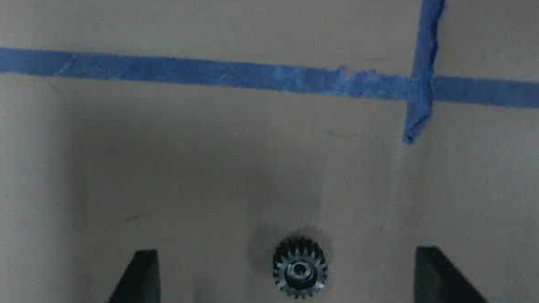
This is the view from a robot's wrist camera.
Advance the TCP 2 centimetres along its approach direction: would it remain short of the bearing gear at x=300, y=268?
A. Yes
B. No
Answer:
B
